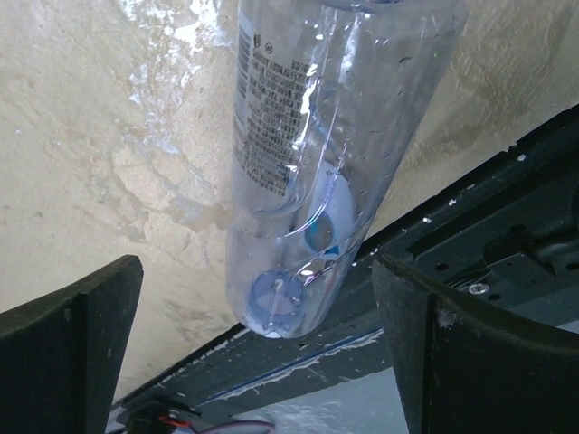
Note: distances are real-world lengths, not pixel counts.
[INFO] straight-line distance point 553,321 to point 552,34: 17.5 centimetres
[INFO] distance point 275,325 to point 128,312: 7.3 centimetres
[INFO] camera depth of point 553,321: 23.6 centimetres
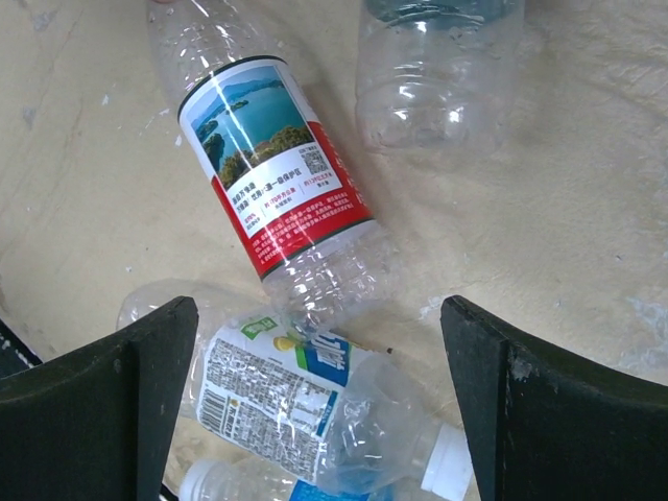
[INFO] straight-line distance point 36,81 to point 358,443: 34.7 centimetres
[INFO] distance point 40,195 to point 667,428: 40.6 centimetres
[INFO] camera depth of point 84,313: 34.3 centimetres
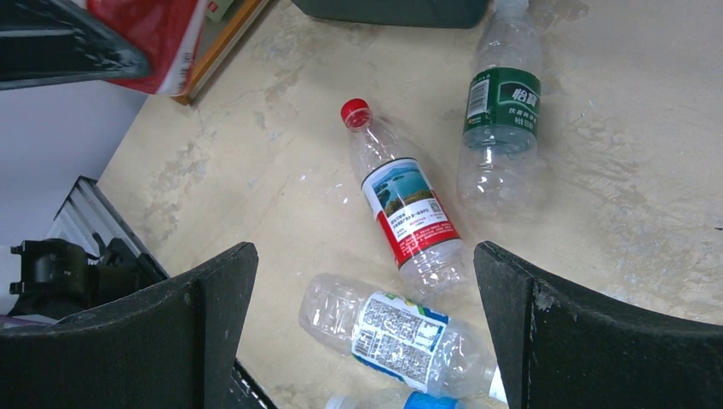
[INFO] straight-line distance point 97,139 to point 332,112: 50.1 centimetres
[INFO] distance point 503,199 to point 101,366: 29.2 centimetres
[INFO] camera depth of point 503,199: 30.6 centimetres
